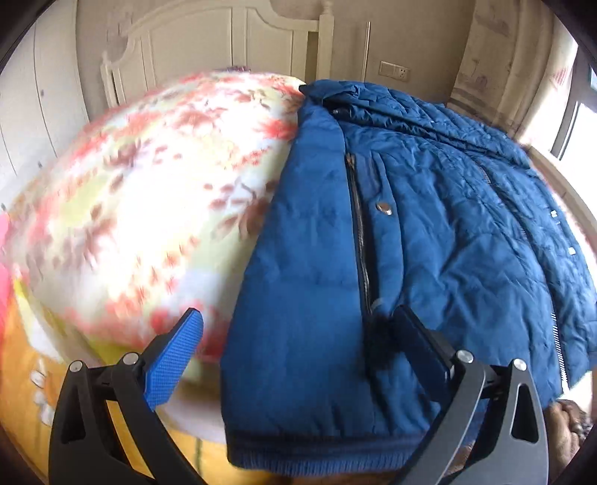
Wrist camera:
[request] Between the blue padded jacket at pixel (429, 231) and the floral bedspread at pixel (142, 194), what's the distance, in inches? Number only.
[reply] 9.2
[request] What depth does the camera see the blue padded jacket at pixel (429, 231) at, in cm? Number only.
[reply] 15.1
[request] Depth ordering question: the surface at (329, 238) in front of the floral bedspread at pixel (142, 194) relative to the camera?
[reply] yes
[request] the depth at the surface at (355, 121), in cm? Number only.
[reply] 26.9
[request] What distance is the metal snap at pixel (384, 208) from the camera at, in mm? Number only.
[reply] 158
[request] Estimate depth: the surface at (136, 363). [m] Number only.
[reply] 0.059
